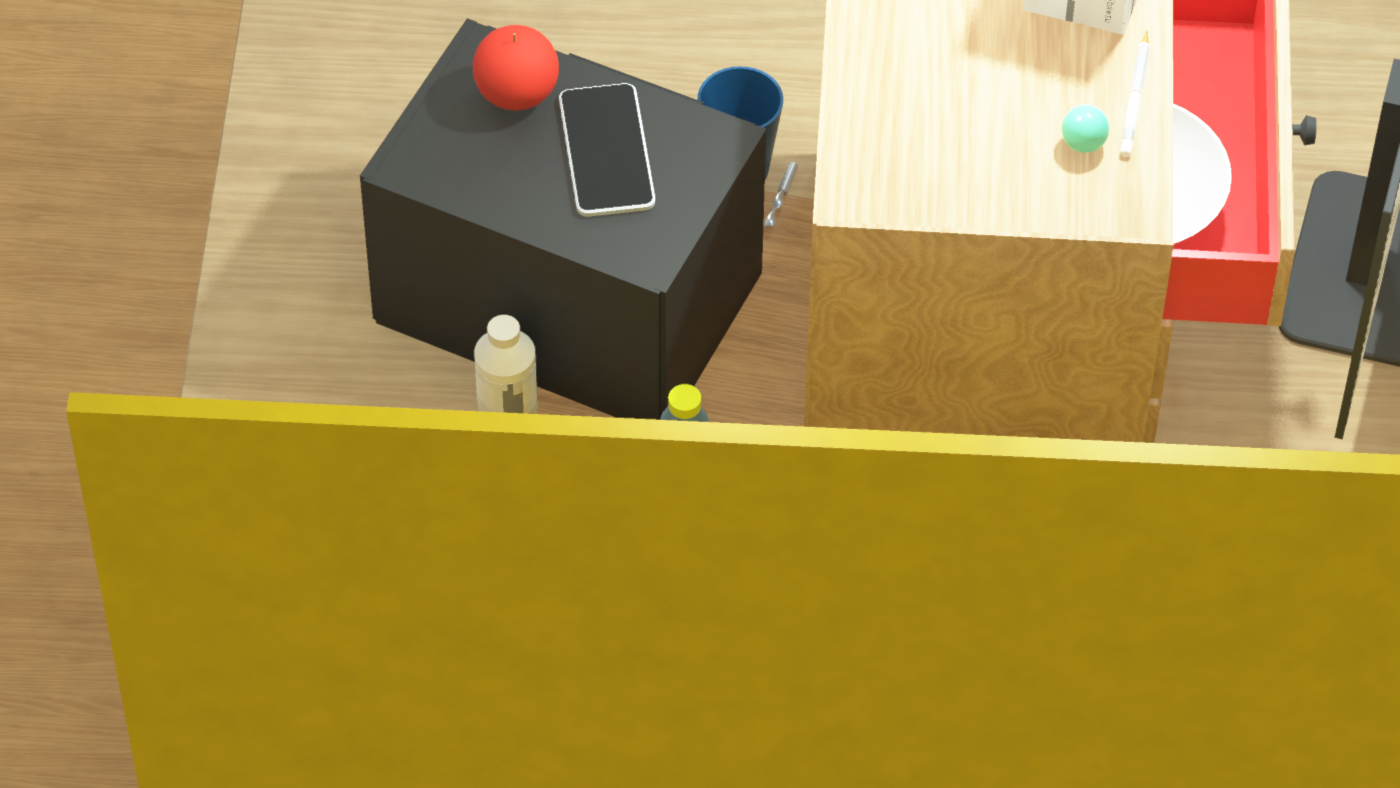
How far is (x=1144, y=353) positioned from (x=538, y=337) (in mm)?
579

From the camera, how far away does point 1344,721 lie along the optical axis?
12.428 feet

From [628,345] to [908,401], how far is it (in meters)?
0.27

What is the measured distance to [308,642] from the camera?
3775 mm

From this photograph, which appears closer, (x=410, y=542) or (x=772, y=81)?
(x=410, y=542)

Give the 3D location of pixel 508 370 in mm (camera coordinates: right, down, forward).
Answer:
(-179, -22, 3976)

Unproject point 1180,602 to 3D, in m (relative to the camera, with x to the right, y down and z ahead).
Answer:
(0.413, 0.179, 3.650)

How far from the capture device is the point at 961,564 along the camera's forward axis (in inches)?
142.57

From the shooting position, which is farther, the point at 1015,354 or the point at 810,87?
the point at 810,87

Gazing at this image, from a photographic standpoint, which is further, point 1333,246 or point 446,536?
point 1333,246

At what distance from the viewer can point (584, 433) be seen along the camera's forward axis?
3502 mm

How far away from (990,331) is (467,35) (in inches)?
23.69

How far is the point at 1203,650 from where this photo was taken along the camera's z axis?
3.71 meters

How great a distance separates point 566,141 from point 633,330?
19.1 cm

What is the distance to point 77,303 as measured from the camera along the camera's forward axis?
531.9 cm

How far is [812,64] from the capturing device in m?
4.32

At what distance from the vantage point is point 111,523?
3.64 metres
